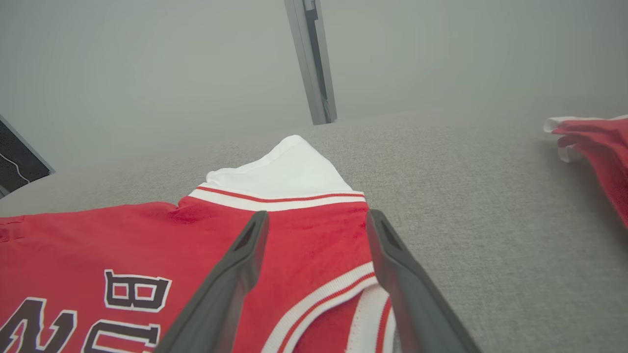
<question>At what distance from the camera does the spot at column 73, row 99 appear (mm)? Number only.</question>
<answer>694</answer>
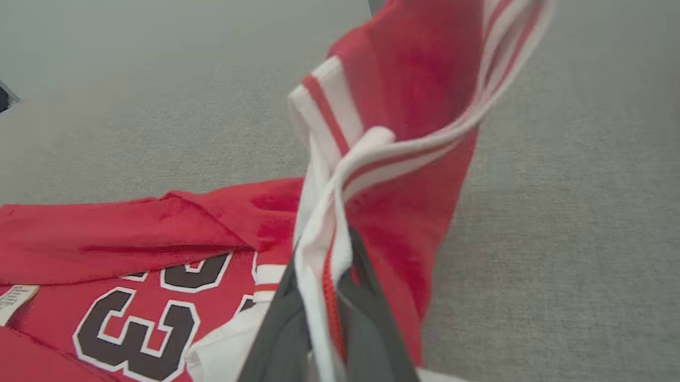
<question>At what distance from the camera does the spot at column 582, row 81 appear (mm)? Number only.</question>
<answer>228</answer>
